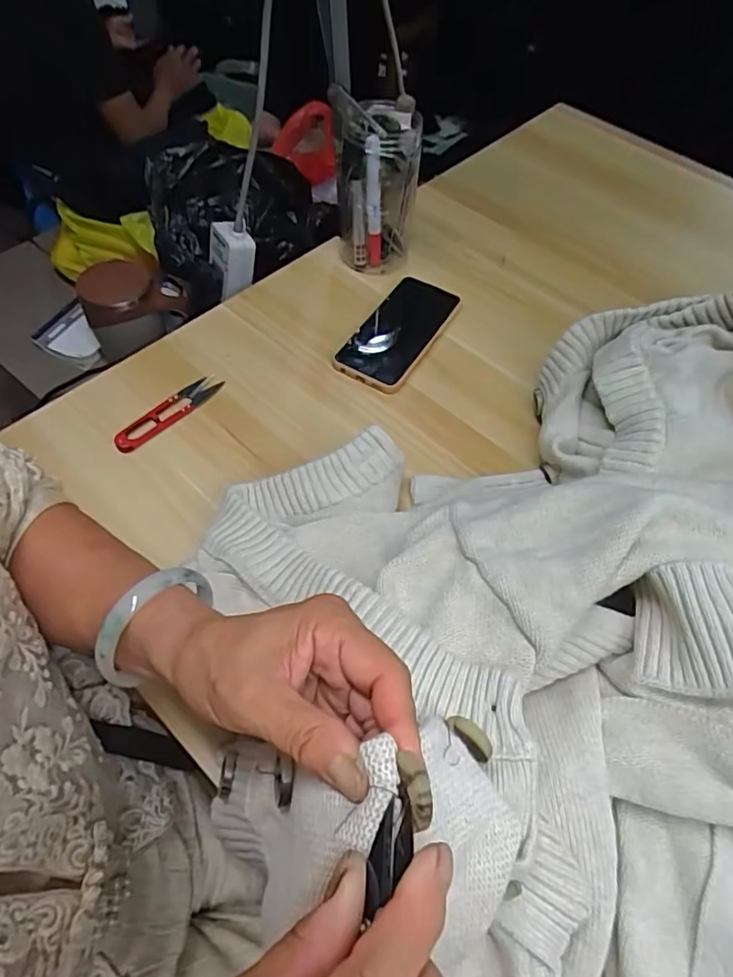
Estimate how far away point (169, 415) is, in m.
0.540
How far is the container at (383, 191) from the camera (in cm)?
63.1
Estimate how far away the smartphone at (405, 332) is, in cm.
61.6
